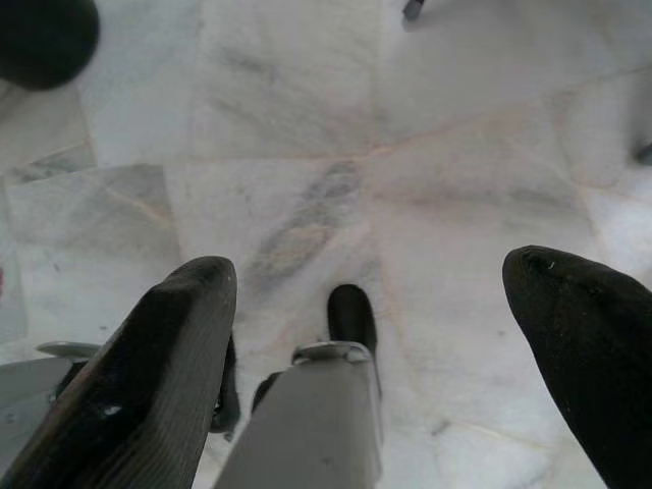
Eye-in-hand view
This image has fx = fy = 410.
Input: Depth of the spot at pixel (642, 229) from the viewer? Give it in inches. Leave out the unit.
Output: 24.3
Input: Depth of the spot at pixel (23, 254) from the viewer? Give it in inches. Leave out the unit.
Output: 30.3
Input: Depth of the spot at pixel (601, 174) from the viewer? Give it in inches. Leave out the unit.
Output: 24.6
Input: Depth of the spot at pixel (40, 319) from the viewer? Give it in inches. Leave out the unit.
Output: 30.0
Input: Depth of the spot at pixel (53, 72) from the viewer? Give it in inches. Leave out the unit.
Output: 30.6
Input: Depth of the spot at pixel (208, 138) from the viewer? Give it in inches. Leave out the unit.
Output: 28.0
